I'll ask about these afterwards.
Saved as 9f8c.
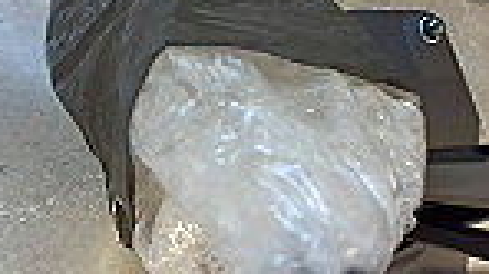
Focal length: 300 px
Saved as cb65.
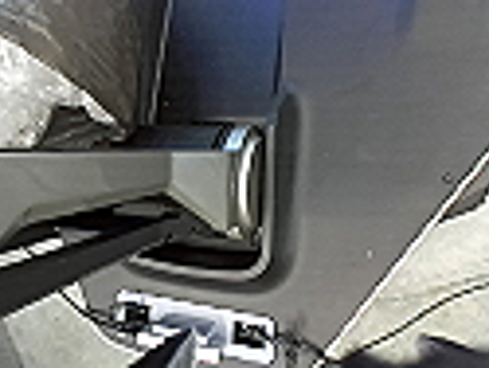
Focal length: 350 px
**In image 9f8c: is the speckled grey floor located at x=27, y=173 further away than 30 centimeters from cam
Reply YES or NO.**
YES

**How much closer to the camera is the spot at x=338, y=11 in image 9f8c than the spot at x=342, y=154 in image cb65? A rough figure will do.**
17 centimeters

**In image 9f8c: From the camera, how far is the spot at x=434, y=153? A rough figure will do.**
approximately 19 centimeters

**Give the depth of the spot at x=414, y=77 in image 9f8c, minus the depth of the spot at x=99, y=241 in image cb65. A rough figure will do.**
30 centimeters

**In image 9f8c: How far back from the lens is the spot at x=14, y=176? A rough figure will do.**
approximately 59 centimeters

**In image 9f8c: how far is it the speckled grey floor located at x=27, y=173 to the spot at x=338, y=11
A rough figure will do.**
approximately 65 centimeters

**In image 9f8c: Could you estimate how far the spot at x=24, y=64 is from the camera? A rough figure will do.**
approximately 65 centimeters

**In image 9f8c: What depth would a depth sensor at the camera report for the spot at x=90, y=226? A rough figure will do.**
approximately 60 centimeters

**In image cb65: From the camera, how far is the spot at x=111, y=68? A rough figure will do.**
approximately 33 centimeters

